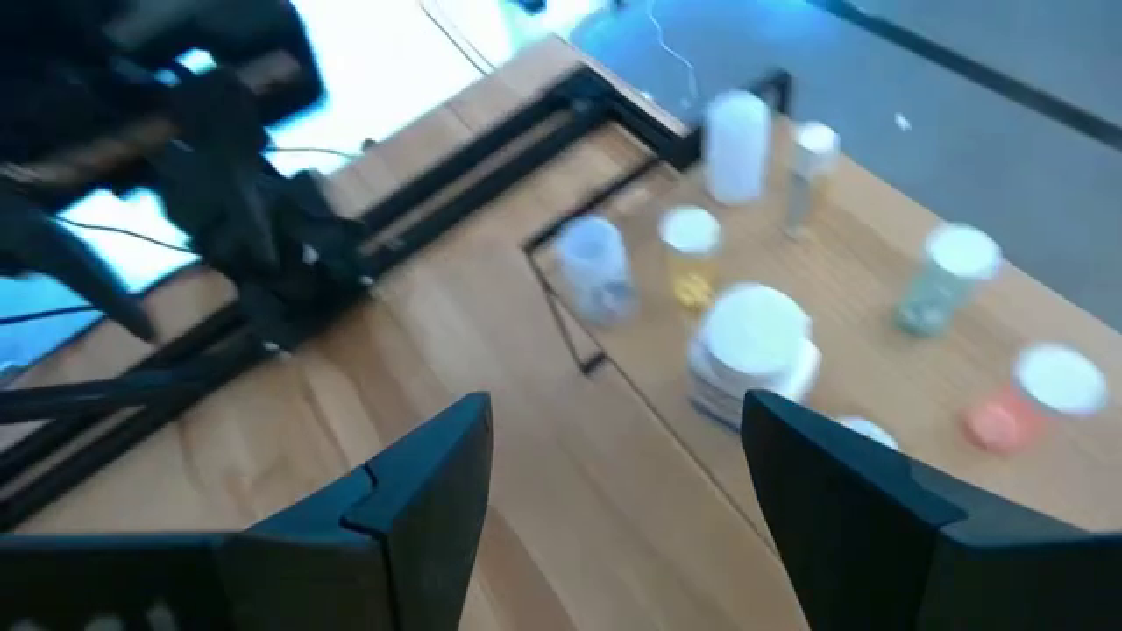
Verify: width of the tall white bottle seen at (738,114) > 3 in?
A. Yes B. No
B. No
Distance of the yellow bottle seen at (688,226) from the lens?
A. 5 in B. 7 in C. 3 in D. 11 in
D. 11 in
